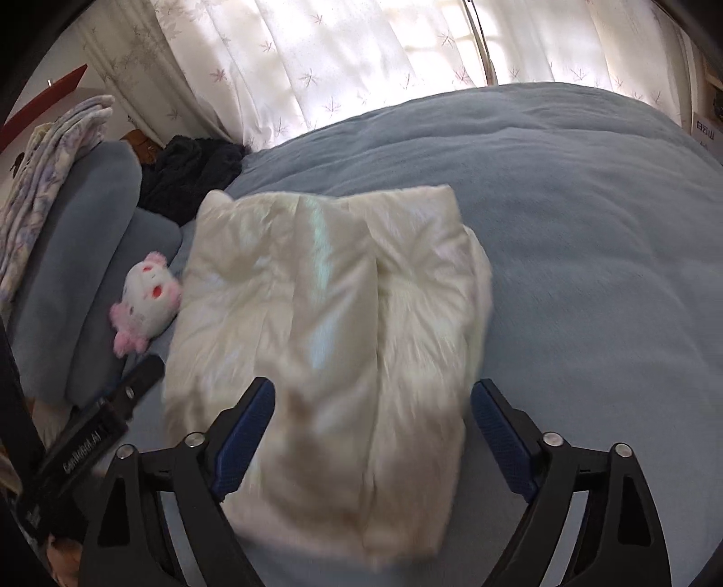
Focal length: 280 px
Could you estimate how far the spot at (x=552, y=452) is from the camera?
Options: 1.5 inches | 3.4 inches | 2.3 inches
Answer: 2.3 inches
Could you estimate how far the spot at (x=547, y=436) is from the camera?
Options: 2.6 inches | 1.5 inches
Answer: 2.6 inches
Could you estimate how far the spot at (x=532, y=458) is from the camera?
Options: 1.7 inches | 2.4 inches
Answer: 2.4 inches
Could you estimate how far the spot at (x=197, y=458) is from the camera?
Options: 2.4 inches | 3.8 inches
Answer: 2.4 inches
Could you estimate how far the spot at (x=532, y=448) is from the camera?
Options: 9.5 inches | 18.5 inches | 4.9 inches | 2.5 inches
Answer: 2.5 inches
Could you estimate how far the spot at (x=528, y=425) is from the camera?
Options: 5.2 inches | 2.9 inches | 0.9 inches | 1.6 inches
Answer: 2.9 inches
